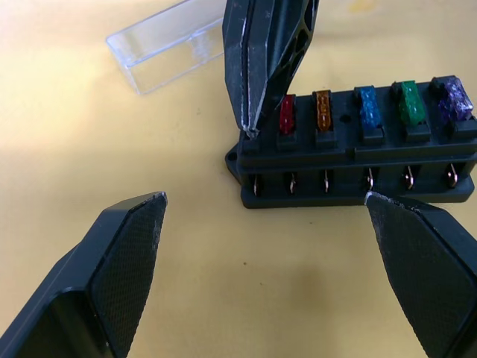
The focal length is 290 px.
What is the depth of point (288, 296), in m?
0.113
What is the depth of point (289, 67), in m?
0.109
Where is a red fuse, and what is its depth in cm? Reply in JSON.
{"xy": [323, 111], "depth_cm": 11.6}
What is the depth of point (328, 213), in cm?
13.1
